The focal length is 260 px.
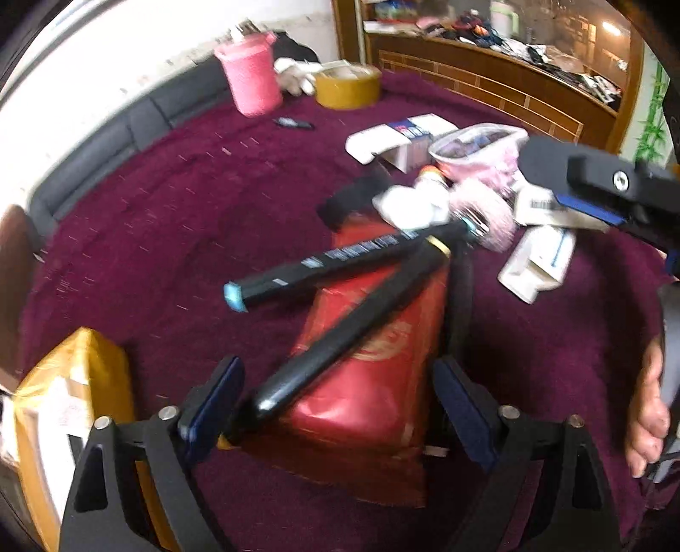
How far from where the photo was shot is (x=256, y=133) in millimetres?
313

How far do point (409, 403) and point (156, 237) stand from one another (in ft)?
0.89

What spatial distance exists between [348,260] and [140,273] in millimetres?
205

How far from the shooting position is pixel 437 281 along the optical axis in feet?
0.46

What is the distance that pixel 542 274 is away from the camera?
0.14 metres

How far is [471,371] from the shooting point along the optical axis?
0.425 ft

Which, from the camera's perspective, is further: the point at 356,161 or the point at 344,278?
the point at 356,161

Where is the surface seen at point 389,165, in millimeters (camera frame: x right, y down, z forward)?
(49, -118, 235)

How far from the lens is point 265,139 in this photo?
0.30 meters

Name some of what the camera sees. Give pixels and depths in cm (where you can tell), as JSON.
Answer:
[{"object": "yellow parcel", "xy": [72, 404]}, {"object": "purple tablecloth", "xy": [170, 221], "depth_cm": 23.1}, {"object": "blue-capped marker", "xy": [340, 259], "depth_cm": 13.3}, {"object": "red packet", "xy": [374, 365], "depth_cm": 11.6}, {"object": "yellow-banded marker", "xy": [340, 340], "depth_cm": 11.1}]

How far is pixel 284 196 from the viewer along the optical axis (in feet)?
0.73

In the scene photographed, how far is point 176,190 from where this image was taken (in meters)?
0.26

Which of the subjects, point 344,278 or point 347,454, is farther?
point 344,278

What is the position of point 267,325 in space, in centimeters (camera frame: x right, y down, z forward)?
(-4.5, 2.5, 15.8)

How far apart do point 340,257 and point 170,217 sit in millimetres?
220

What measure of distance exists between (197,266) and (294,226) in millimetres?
87

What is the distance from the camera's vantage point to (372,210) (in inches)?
6.26

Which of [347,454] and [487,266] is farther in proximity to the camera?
[487,266]
